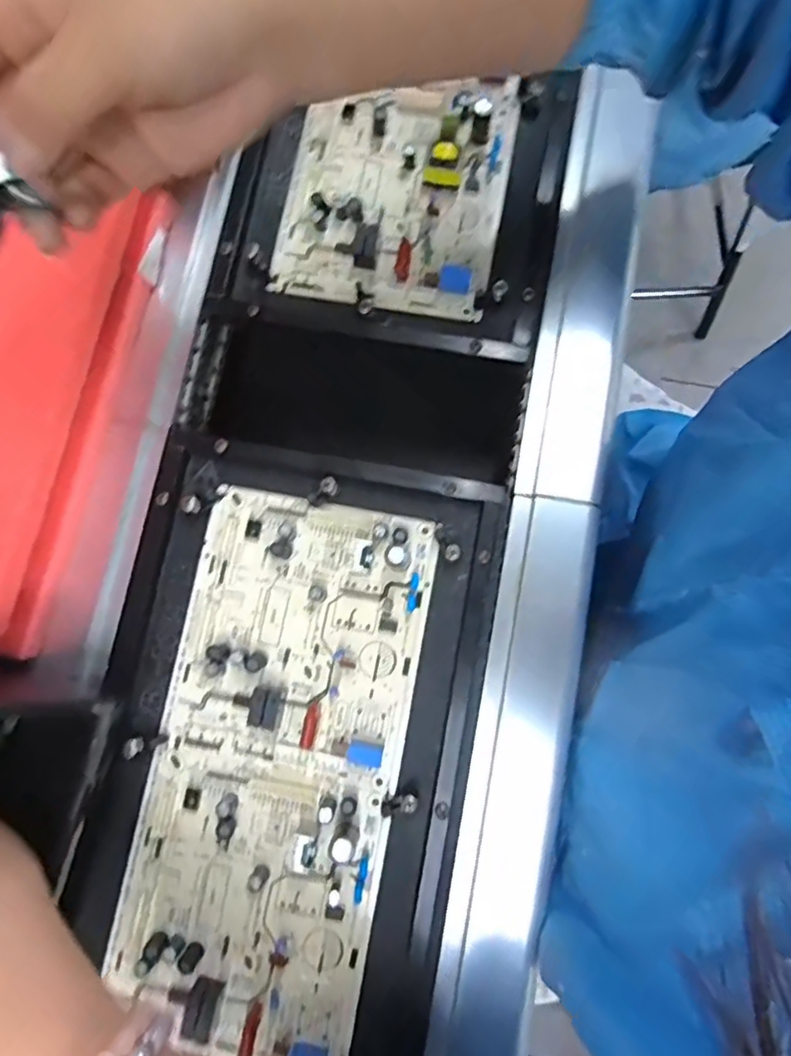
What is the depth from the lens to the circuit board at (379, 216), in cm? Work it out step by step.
Opposite edges: (285, 199), (504, 199)
Real size parallel to the image plane ≈ 13.2 cm
Size in pixels = 504 - 285 = 219 px
Focal length ≈ 590 px
Depth = focal length × real size / size in pixels = 590 × 13.2 / 219 = 35.6 cm
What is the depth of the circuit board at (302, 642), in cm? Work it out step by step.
Opposite edges: (306, 499), (257, 755)
Real size parallel to the image plane ≈ 13.9 cm
Size in pixels = √((306 - 257)² + (755 - 499)²) = 261 px
Depth = focal length × real size / size in pixels = 590 × 13.9 / 261 = 31.4 cm
